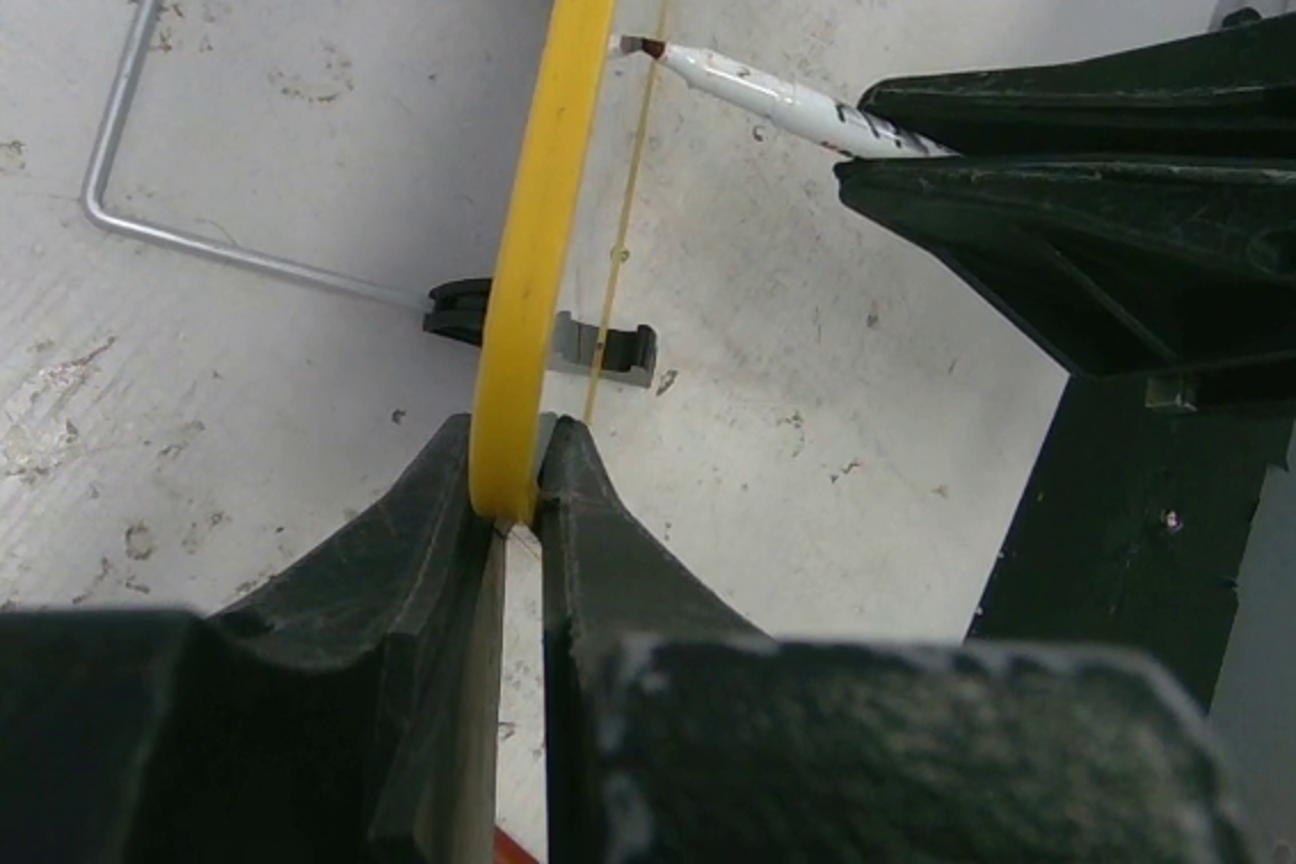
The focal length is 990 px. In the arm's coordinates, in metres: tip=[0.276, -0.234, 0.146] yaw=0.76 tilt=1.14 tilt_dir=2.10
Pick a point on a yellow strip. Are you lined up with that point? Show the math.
Yellow strip: at (533, 248)
Where the gripper would land, going straight down: (316, 477)
Offset right in the picture: about -0.024 m, after correcting for the viewing angle (in raw pixels, the point is right of the landing spot)
Offset up in the picture: about 0.012 m
Picture right, in the arm's axes = (cos(yaw), sin(yaw)) = (cos(0.76), sin(0.76)) = (0.725, 0.689)
Picture up, in the arm's axes = (-sin(yaw), cos(yaw)) = (-0.689, 0.725)
Move = offset right * picture right + offset up * picture up = -0.024 * (0.725, 0.689) + 0.012 * (-0.689, 0.725) = (-0.026, -0.008) m
Target = tip + move = (0.276, -0.234) + (-0.026, -0.008) = (0.250, -0.242) m
Length of the move = sqrt((-0.026)^2 + (-0.008)^2) = 0.027 m
Lined up (within 0.02 m)? 0.027 >= 0.02, so no
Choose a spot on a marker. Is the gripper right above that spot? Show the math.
Marker: at (803, 110)
Where the gripper would land, going straight down: (316, 477)
Offset right in the picture: about 0.068 m
Offset up in the picture: about 0.072 m
Picture right, in the arm's axes = (cos(yaw), sin(yaw)) = (cos(0.76), sin(0.76)) = (0.725, 0.689)
Picture up, in the arm's axes = (-sin(yaw), cos(yaw)) = (-0.689, 0.725)
Move = offset right * picture right + offset up * picture up = 0.068 * (0.725, 0.689) + 0.072 * (-0.689, 0.725) = (0.000, 0.099) m
Target = tip + move = (0.276, -0.234) + (0.000, 0.099) = (0.276, -0.135) m
Length of the move = sqrt(0.000^2 + 0.099^2) = 0.099 m
Lined up (within 0.02 m)? 0.099 >= 0.02, so no
